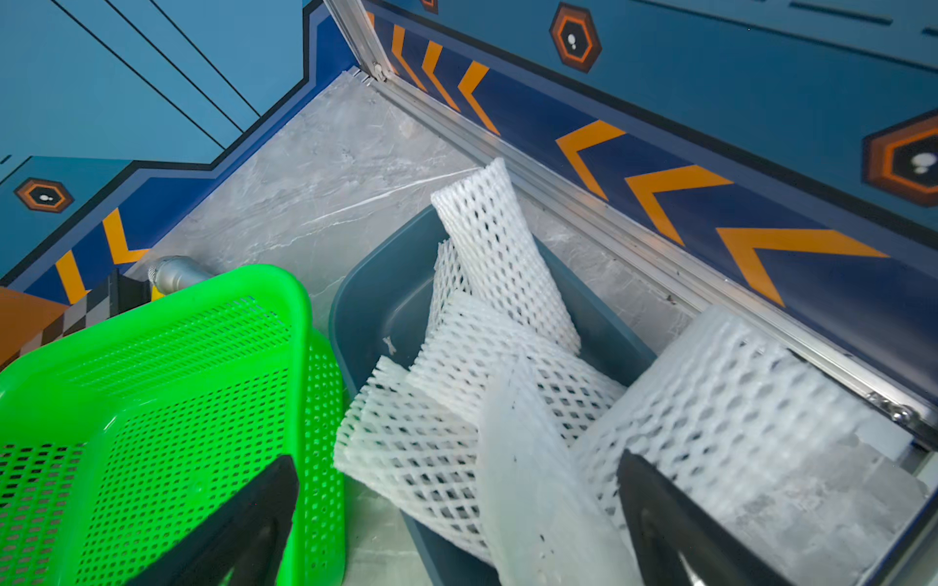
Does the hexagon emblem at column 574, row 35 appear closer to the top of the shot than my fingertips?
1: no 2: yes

2

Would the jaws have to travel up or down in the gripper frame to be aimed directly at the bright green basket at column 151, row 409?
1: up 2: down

2

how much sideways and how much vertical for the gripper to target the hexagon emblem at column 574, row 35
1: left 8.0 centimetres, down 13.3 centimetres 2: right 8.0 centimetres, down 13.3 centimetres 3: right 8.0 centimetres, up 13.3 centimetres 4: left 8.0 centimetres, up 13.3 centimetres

3

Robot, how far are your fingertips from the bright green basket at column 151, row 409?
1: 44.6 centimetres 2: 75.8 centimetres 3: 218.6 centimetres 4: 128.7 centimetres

1

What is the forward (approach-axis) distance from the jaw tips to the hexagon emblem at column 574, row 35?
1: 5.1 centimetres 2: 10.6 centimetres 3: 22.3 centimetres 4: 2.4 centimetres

3

